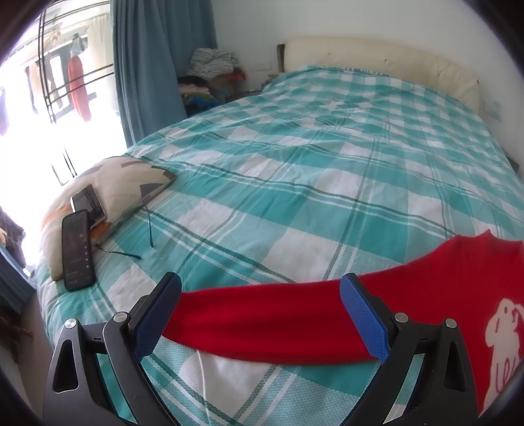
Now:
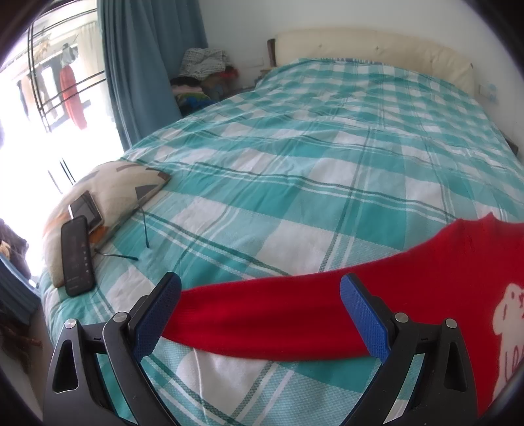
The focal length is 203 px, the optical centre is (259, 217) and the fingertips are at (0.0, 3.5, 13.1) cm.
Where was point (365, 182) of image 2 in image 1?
[369, 195]
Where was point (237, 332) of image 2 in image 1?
[241, 335]
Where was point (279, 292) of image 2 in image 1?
[283, 298]
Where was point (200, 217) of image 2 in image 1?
[206, 219]
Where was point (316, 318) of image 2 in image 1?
[319, 324]
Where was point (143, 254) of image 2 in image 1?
[147, 253]
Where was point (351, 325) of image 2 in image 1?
[351, 327]
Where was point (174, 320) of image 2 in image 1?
[175, 321]
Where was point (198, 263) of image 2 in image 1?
[203, 266]
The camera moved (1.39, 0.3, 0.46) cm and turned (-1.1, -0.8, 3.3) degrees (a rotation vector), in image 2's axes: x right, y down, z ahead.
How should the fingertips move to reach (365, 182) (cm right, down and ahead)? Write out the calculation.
Match in image 1: (369, 195)
Lens distortion: too large to triangulate
Estimated depth ≈ 30.0 cm
Right of the camera ≈ 17.6 cm
Down from the camera ≈ -5.8 cm
Offset = (right, down, depth) − fingertips = (17.6, -5.8, 30.0) − (0.0, 3.5, 13.1) = (17.6, -9.3, 16.9) cm
Is that point where the fingertips would close? no
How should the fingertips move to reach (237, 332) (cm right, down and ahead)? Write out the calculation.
Match in image 1: (241, 335)
Lens distortion: too large to triangulate
Estimated depth ≈ 18.0 cm
Right of the camera ≈ -2.2 cm
Down from the camera ≈ 11.6 cm
Offset = (right, down, depth) − fingertips = (-2.2, 11.6, 18.0) − (0.0, 3.5, 13.1) = (-2.2, 8.1, 4.9) cm
Is that point where the fingertips would close? no
